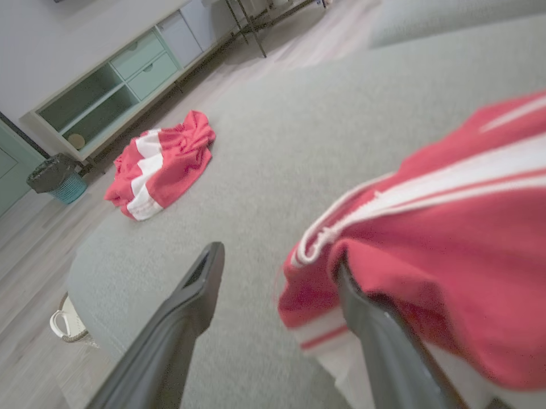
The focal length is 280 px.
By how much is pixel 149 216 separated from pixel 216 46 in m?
2.442

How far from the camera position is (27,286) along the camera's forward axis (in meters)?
1.297

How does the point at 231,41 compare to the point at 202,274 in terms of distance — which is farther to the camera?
the point at 231,41

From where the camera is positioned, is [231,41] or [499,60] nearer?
[499,60]

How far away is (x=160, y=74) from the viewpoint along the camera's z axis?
2054mm

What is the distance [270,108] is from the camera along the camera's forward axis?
396mm

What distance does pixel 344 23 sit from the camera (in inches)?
70.03

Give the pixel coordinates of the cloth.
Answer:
(479, 255)

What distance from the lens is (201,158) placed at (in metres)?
0.376

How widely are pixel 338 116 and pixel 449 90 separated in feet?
0.320

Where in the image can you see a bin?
(53,175)

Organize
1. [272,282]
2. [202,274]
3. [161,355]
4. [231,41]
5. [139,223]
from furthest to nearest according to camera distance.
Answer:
[231,41]
[139,223]
[272,282]
[202,274]
[161,355]

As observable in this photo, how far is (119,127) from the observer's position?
75.00 inches

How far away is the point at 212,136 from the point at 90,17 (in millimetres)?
2266

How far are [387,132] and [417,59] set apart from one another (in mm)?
128

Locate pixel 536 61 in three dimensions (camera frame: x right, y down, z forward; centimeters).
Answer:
(20.9, -11.4, 22.0)

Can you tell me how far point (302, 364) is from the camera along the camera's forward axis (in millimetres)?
157

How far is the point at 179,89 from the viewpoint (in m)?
2.502

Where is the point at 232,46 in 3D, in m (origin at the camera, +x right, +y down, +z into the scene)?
(-0.384, -1.490, 2.764)
